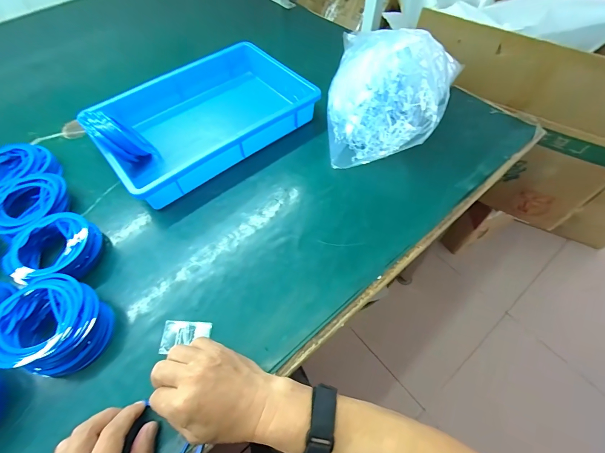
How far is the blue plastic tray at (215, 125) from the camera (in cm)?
57.6
